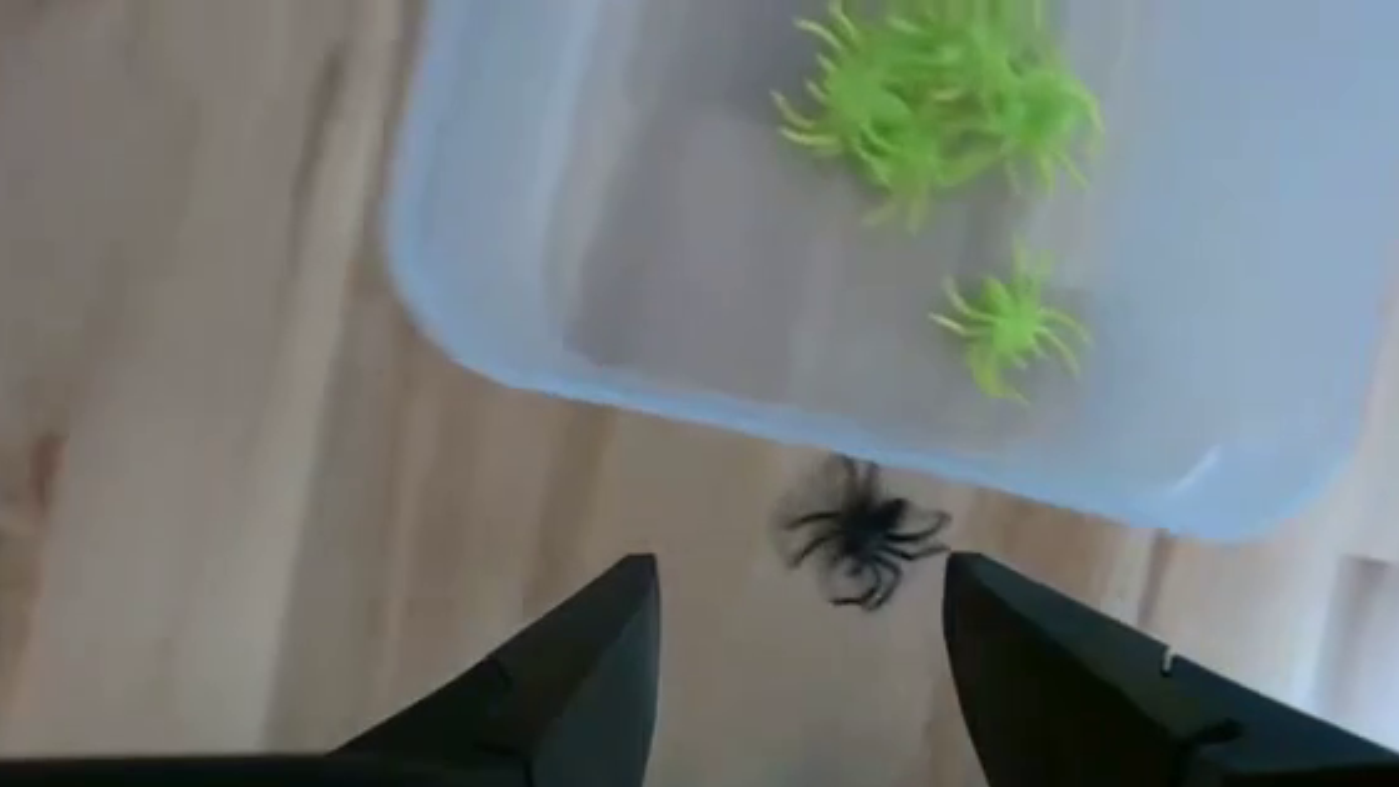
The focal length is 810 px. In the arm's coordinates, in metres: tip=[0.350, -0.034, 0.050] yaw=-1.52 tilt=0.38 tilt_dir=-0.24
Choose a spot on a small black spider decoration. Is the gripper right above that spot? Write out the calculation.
Small black spider decoration: pixel (852, 526)
Going straight down, the gripper lands at: (758, 539)
Gap right in the image ~ 0.020 m
Gap up in the image ~ 0.002 m
Image right, in the arm's axes = (cos(yaw), sin(yaw)) = (cos(-1.52), sin(-1.52)) = (0.051, -0.999)
Image up, in the arm's axes = (-sin(yaw), cos(yaw)) = (0.999, 0.051)
Move = gap right * image right + gap up * image up = 0.020 * (0.051, -0.999) + 0.002 * (0.999, 0.051) = (0.003, -0.020) m
Target = tip + move = (0.350, -0.034) + (0.003, -0.020) = (0.353, -0.054) m
Length of the move = sqrt(0.003**2 + (-0.020)**2) = 0.02022 m
Lined up (within 0.02 m)? 0.02022 >= 0.02, so no
